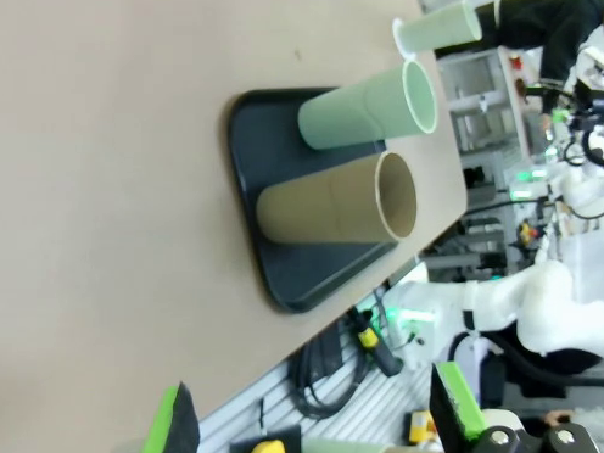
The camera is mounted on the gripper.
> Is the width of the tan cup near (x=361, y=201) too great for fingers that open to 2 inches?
Yes.
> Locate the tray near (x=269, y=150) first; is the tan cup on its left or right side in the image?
right
